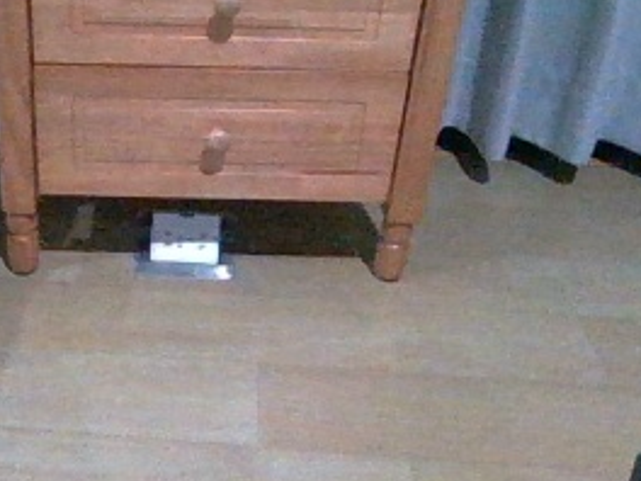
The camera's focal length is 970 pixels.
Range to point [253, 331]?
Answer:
102.0 cm.
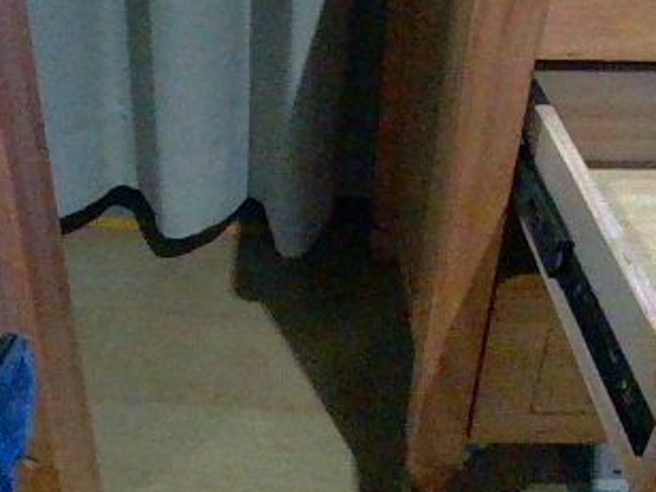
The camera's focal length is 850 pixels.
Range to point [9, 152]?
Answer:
43.3 cm.
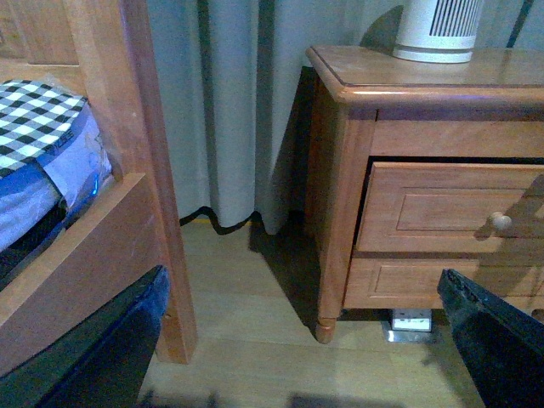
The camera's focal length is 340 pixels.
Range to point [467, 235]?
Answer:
48.9 cm.
